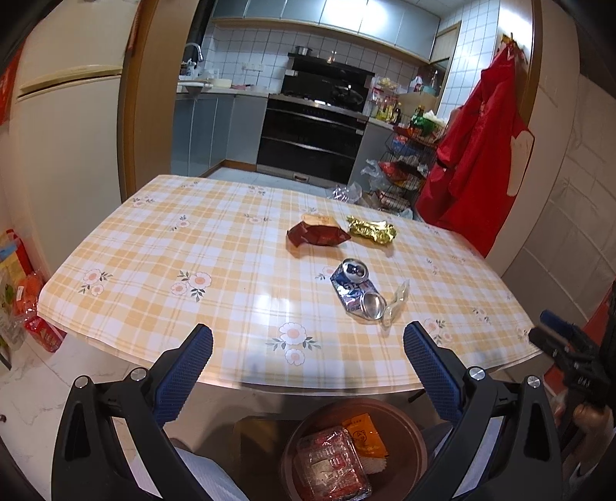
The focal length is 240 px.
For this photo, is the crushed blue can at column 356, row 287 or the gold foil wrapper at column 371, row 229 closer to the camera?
The crushed blue can.
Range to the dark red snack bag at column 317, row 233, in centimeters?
49.4 cm.
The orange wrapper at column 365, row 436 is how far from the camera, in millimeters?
361 mm.
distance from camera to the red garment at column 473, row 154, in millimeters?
656 mm.
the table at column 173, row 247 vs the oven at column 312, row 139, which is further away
The oven.
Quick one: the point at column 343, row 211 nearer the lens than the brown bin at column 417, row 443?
No.
